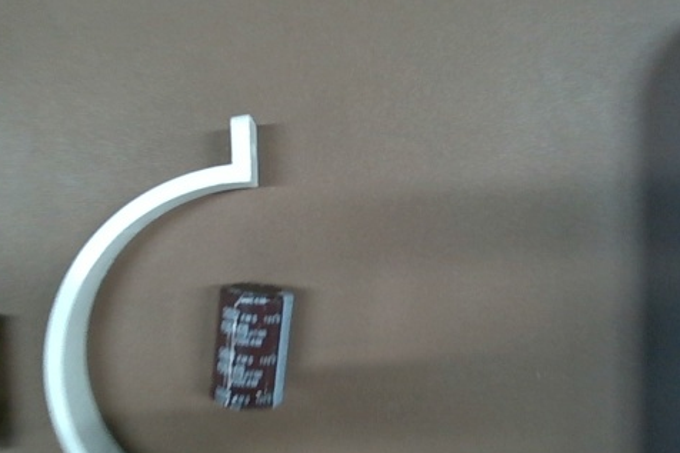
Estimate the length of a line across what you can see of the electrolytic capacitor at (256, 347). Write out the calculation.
Real size: about 2.9 cm
Edge pixels: (214, 344), (287, 350)
Size in pixels = sqrt((287 - 214)^2 + (350 - 344)^2) = 73 px
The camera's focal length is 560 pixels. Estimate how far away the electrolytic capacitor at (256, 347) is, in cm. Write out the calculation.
Depth = focal length * real size / size in pixels = 560 * 2.9 / 73 = 22.2 cm
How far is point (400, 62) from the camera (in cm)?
22.7
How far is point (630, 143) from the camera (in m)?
0.233
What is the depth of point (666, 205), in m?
0.237
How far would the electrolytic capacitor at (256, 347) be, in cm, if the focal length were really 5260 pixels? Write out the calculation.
Depth = focal length * real size / size in pixels = 5260 * 2.9 / 73 = 209.0 cm
